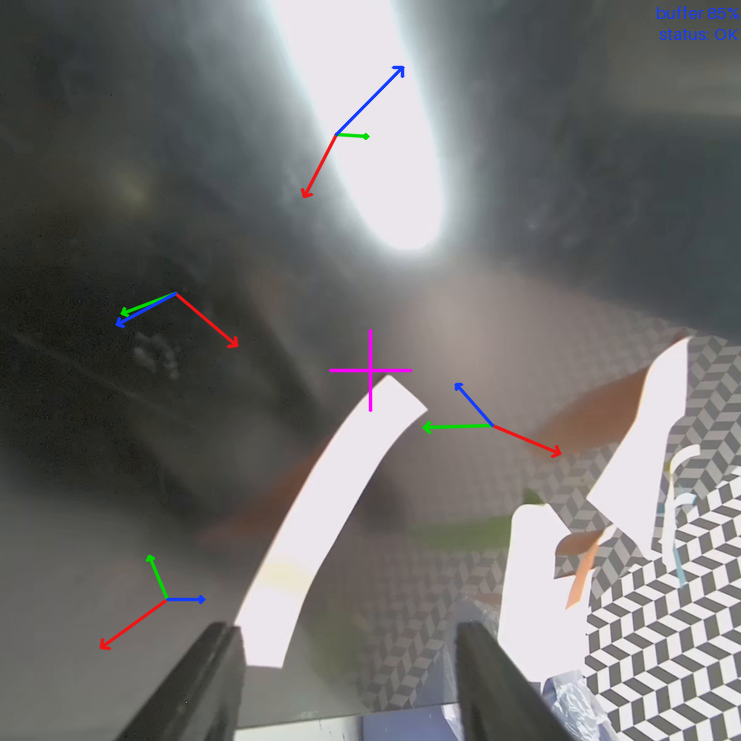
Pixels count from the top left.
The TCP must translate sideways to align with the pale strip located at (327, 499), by 0.002m to the right.
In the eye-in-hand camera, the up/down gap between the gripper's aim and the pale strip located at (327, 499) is 0.011m up.
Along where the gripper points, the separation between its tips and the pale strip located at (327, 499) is 0.028m.
